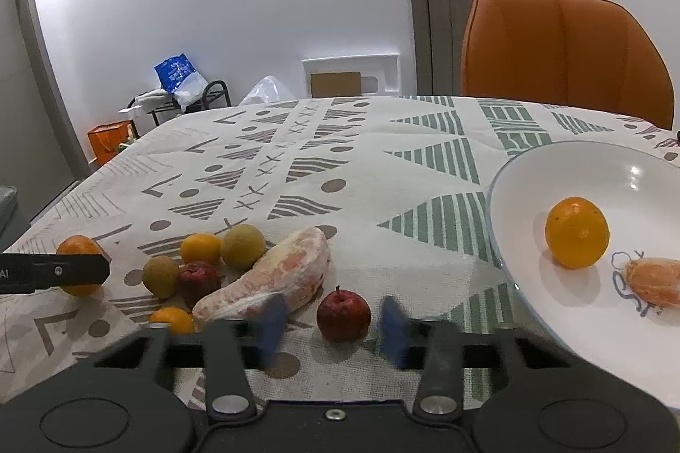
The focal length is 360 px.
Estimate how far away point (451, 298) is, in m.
0.168
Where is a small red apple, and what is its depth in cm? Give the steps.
Location: (343, 315)
Edge pixels: (318, 308), (368, 327)
Span in pixels = sqrt((368 - 318)**2 + (327 - 308)**2) = 53 px
Actual span ~ 2.5 cm
Distance = focal length * actual span / span in pixels = 360 * 2.5 / 53 = 17.0 cm
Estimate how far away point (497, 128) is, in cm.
30.7
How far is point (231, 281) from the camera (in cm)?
20.0
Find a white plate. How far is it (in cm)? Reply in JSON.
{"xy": [563, 171], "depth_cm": 19.9}
